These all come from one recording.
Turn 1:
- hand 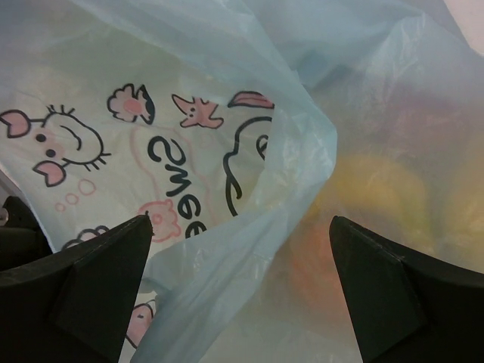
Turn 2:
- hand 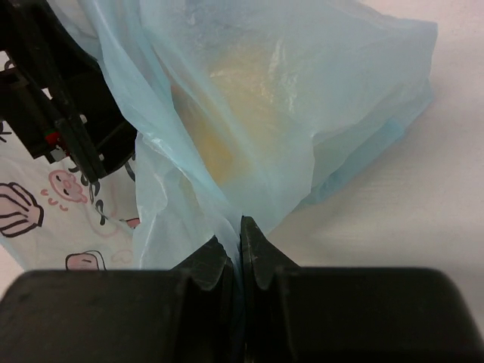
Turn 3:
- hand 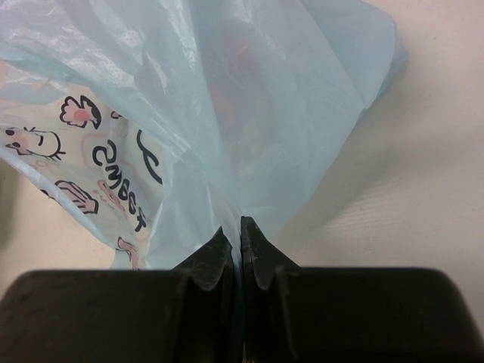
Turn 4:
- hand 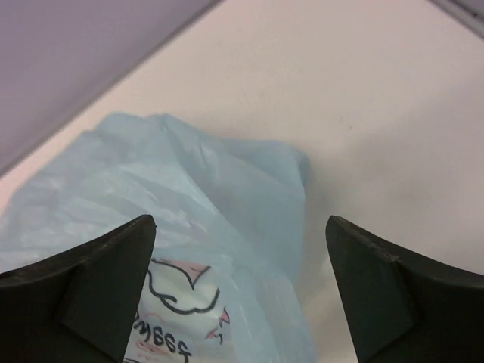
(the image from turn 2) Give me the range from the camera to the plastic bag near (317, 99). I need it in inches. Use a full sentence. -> Measured from the camera, the plastic bag near (317, 99) is 9.1 inches away.
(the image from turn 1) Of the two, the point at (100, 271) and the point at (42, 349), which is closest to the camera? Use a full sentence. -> Looking at the point at (100, 271) and the point at (42, 349), what sits nearer the lens is the point at (42, 349).
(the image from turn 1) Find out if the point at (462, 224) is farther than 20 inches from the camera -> No
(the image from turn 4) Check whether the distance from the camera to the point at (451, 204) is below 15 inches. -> Yes
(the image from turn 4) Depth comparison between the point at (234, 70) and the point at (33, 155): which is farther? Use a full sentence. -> Of the point at (234, 70) and the point at (33, 155), the one with the larger depth is the point at (33, 155).
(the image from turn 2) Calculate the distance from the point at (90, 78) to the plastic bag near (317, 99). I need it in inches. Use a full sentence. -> The direct distance between the point at (90, 78) and the plastic bag near (317, 99) works out to 6.3 inches.
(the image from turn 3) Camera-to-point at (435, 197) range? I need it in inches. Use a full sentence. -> The point at (435, 197) lies at roughly 8.1 inches from the camera.
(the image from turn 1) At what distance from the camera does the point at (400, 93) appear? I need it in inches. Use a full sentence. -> The point at (400, 93) is at a depth of 10.0 inches.
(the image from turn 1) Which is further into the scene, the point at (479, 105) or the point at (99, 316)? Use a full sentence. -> Of the point at (479, 105) and the point at (99, 316), the more distant from the viewpoint is the point at (479, 105).
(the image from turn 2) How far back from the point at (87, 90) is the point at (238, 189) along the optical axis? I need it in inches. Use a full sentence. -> From the viewpoint, the point at (238, 189) is farther than the point at (87, 90) by approximately 2.7 inches.
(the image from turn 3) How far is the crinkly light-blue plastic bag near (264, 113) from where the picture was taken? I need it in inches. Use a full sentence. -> The crinkly light-blue plastic bag near (264, 113) lies at roughly 8.6 inches from the camera.
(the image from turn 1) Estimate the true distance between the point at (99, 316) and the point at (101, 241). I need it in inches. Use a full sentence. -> The point at (99, 316) and the point at (101, 241) sit about 1.0 inches from each other.
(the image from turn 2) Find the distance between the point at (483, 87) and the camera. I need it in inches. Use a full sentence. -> The point at (483, 87) has a depth from the camera of 7.4 inches.
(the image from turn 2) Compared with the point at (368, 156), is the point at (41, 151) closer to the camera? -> Yes
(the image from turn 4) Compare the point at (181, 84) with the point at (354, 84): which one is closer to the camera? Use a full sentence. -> Of the point at (181, 84) and the point at (354, 84), the shallower in depth is the point at (354, 84).
